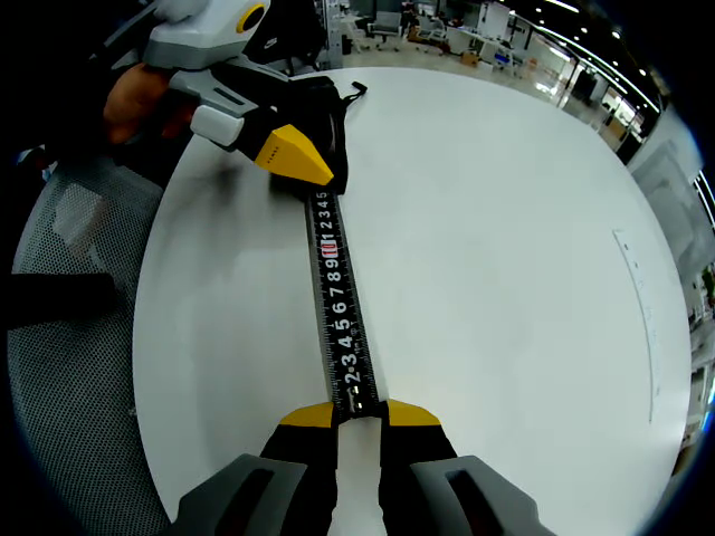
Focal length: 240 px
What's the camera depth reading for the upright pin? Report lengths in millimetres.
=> There isn't an upright pin in this view.
